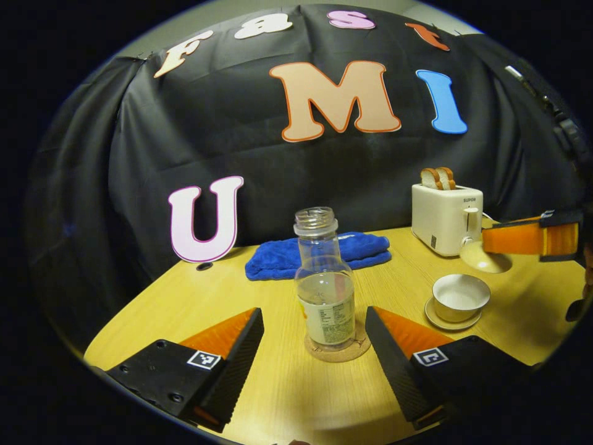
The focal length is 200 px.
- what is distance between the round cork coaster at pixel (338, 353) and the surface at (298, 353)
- 2.0 inches
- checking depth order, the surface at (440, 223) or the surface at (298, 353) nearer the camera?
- the surface at (298, 353)
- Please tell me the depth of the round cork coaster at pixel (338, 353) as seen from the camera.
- 7.0 inches
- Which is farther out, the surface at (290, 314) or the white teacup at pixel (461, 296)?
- the surface at (290, 314)
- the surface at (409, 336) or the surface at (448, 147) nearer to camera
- the surface at (409, 336)
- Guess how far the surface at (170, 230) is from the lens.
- 23.4 inches
